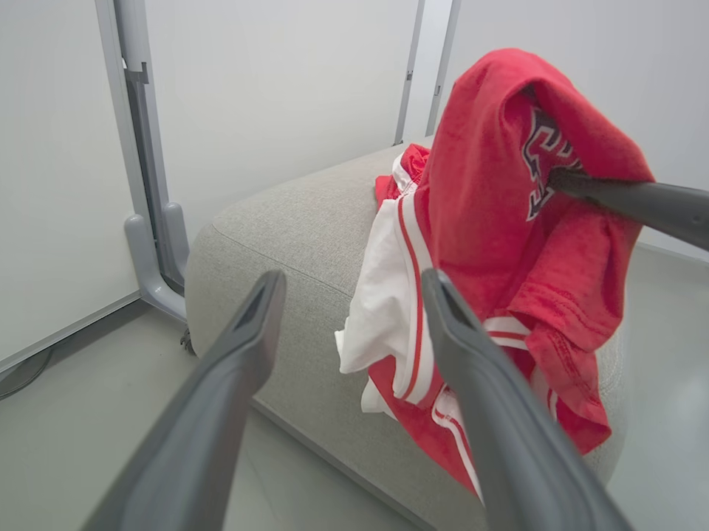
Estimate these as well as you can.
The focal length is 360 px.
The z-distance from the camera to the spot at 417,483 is 37.6 cm.
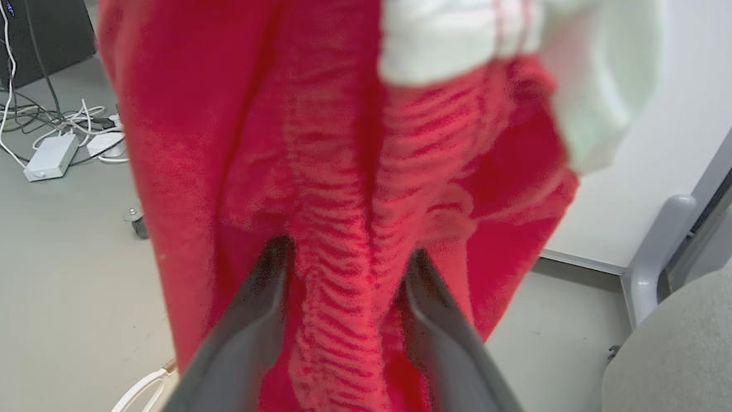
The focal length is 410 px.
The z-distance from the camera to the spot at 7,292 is 70.3 cm.
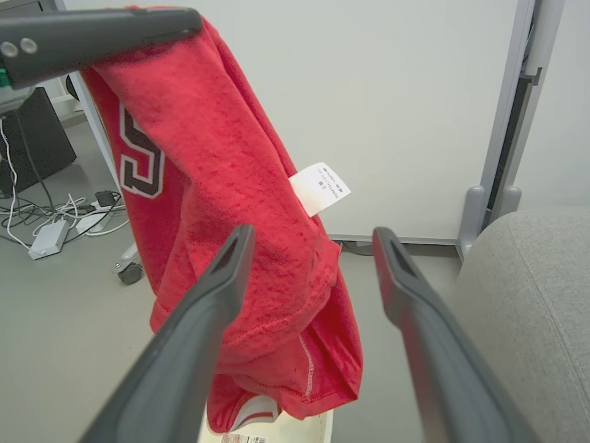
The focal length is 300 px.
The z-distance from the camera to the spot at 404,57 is 57.1 cm.
